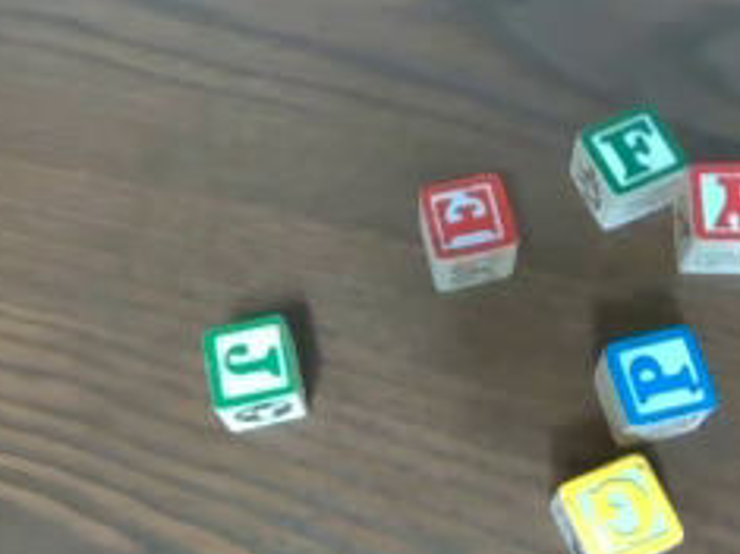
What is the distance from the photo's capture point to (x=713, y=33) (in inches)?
16.83

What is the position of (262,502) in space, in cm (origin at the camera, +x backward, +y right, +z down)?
(-36.9, -4.0, 8.2)

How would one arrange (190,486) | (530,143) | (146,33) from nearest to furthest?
(190,486), (530,143), (146,33)

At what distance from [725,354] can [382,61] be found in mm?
180

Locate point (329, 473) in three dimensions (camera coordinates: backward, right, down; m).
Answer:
(-0.371, -0.016, 0.071)

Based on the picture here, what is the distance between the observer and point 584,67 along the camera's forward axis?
427 mm

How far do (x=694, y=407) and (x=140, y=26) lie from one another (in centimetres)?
28.1

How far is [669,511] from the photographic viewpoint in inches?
13.02

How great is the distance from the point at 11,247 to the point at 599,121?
24.5 cm

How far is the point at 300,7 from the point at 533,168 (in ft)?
0.414

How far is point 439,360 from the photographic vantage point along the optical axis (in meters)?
0.385

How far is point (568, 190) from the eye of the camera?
407 millimetres

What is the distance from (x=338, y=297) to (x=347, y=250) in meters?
0.020

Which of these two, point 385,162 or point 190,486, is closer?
point 190,486

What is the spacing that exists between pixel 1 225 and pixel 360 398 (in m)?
0.169

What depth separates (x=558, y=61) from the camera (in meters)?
0.428

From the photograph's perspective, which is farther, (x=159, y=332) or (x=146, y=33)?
(x=146, y=33)

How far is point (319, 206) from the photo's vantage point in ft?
1.352

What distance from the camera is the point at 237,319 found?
396 mm

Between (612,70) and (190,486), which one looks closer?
(190,486)

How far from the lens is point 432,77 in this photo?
1.412 ft

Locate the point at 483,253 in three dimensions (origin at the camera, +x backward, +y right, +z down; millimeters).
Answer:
(-369, 39, -8)

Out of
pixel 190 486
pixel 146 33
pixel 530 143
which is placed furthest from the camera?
pixel 146 33
